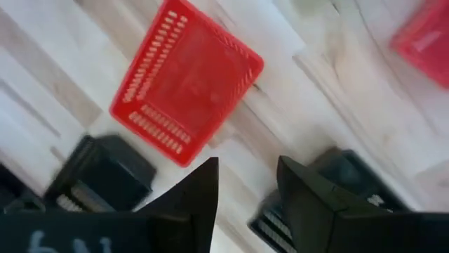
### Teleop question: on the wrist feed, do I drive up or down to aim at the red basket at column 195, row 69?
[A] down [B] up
[B]

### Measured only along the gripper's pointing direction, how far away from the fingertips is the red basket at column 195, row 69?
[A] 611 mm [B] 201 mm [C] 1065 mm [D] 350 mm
[B]

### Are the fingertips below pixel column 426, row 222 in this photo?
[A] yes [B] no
[B]

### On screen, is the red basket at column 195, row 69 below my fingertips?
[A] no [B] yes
[A]

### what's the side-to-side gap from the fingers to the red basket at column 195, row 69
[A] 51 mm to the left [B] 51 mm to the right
[A]

